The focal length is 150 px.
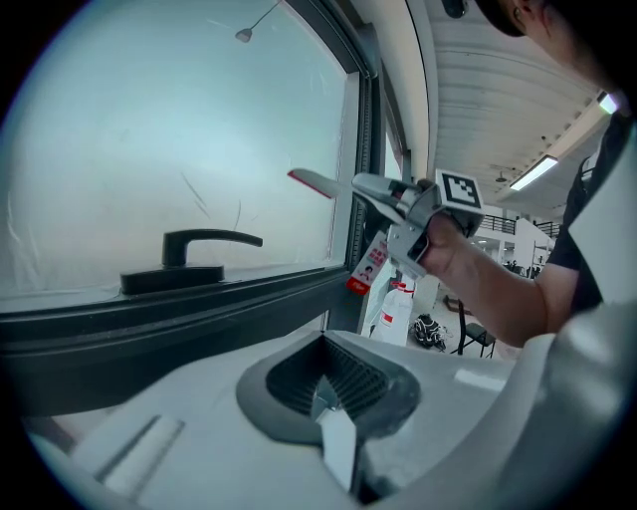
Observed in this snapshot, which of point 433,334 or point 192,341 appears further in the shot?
point 433,334

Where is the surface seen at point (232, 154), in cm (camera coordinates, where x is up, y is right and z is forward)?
(15.0, -13.2, 18.0)

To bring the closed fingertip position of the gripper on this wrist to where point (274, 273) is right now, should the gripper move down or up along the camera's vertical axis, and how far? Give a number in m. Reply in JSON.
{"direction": "up", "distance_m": 0.023}

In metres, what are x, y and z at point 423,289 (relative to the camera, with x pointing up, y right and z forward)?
(-0.656, 1.995, 2.559)

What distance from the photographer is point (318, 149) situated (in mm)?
335

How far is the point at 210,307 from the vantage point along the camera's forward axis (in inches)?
5.53

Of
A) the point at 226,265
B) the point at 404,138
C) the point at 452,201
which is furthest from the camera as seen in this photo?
the point at 404,138

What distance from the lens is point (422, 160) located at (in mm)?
1888

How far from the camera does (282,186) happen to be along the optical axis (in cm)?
27.1

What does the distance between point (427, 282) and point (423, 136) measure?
2.44 meters

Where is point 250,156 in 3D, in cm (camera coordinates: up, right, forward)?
(16.0, -11.4, 20.4)

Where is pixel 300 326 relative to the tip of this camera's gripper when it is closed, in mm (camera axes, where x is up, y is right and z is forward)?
(-86, -49, 168)

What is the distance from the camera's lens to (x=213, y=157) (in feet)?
0.52

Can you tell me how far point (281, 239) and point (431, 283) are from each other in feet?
10.34

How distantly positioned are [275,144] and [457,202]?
305mm

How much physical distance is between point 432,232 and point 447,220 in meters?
0.03

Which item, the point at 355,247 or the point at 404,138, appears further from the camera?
the point at 404,138

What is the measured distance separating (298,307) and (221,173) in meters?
0.25

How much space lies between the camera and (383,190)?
195 mm

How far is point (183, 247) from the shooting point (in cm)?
13.2

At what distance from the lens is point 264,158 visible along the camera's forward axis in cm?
22.6

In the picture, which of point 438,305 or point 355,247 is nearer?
point 355,247

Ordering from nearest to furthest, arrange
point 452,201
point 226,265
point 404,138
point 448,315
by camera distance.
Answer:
point 452,201 → point 226,265 → point 404,138 → point 448,315

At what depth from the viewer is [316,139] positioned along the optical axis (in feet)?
1.05

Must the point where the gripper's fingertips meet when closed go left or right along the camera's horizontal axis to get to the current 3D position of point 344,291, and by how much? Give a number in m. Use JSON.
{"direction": "right", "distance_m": 0.064}

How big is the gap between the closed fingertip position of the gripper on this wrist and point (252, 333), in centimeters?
13.6

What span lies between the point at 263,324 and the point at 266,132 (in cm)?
31.7
